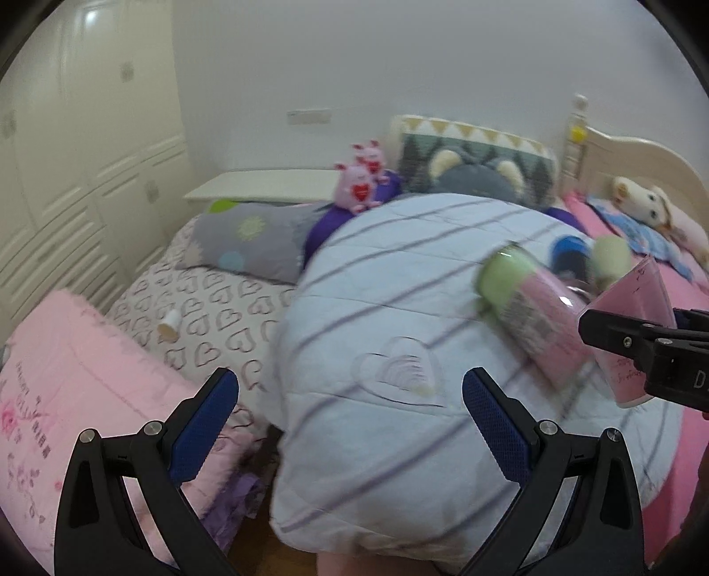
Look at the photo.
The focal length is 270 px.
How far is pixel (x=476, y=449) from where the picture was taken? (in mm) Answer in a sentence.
The depth of pixel (x=476, y=449) is 147 mm.
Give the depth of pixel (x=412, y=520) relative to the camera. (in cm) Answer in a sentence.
The camera is separated from pixel (x=412, y=520) by 11.9 cm.
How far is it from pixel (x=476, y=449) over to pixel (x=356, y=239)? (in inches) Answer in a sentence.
The straight-line distance between pixel (x=476, y=449) and pixel (x=356, y=239) is 10.7 in.
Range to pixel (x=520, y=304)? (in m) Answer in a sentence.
The distance from the camera to pixel (x=520, y=304) is 0.192 m.
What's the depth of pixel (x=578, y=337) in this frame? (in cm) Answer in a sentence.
In this image, the depth of pixel (x=578, y=337) is roughly 14.7 cm.
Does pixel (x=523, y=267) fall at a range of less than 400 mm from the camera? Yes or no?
Yes
